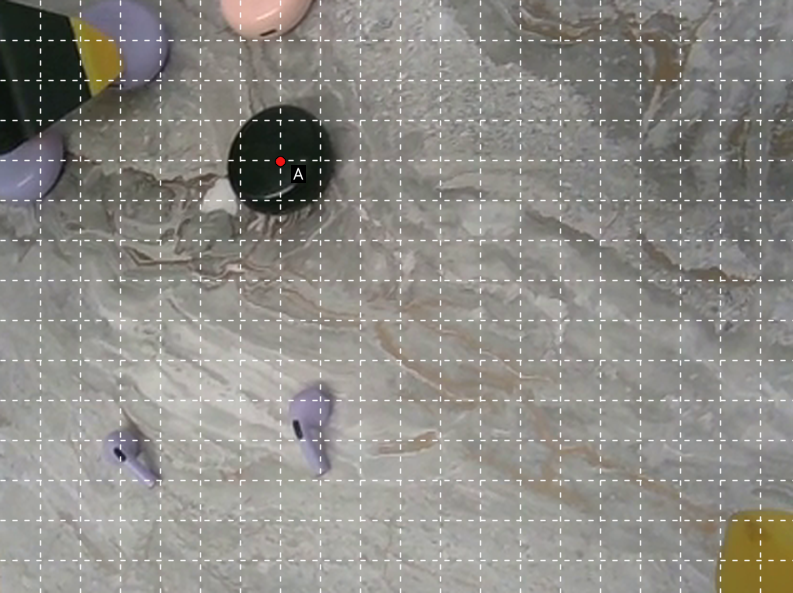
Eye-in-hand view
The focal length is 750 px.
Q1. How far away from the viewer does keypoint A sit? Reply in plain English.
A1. Depth: 31.8 cm.

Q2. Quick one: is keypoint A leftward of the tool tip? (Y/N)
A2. Y.

